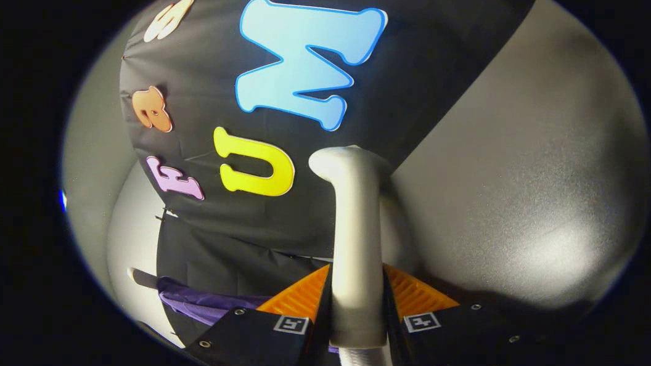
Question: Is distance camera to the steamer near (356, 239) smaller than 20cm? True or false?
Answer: True.

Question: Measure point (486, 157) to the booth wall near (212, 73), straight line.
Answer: 57.2cm.

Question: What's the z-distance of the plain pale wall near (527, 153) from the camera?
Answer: 6.6cm.

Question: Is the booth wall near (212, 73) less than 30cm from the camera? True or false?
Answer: False.

